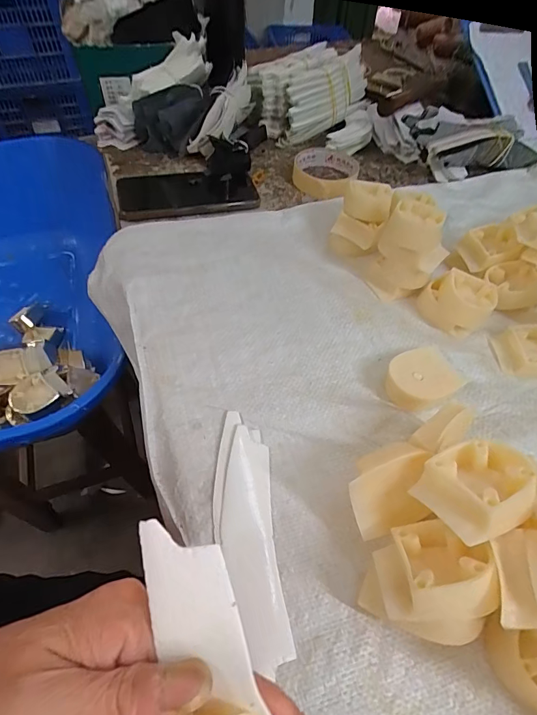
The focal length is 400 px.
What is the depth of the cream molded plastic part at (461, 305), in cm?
38.5
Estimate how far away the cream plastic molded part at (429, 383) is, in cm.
34.0
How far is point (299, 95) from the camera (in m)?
0.60
